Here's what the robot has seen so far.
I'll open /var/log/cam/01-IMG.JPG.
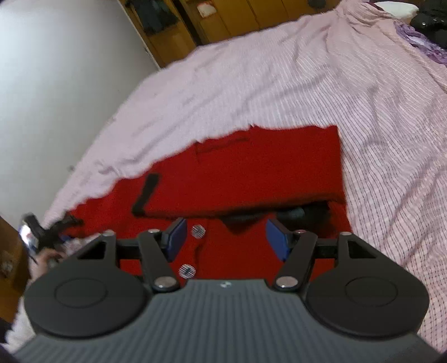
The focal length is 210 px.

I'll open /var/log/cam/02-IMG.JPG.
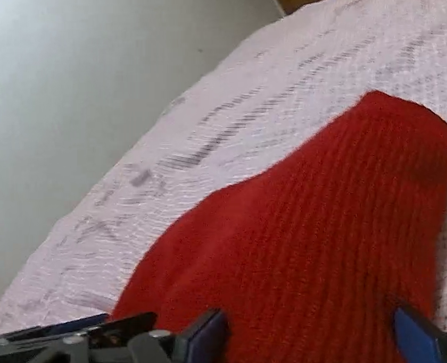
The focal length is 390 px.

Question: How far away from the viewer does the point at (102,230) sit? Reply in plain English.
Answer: 0.740 metres, roughly.

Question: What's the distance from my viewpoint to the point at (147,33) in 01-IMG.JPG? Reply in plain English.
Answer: The camera is 2.487 metres from the point at (147,33) in 01-IMG.JPG.

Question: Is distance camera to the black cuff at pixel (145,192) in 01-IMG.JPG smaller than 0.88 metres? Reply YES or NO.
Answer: YES.

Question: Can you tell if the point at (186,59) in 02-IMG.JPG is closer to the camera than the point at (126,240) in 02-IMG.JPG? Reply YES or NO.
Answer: NO.

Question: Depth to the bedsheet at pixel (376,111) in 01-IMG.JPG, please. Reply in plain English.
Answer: Roughly 0.317 metres.

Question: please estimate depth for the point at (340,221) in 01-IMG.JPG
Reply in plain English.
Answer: Around 0.221 metres.

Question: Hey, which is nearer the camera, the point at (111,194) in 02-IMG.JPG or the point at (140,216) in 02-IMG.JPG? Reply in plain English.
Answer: the point at (140,216) in 02-IMG.JPG

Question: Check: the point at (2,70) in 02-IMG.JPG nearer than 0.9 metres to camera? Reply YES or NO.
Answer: NO.

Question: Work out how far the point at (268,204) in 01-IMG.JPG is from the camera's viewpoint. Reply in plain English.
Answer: 0.279 metres from the camera.

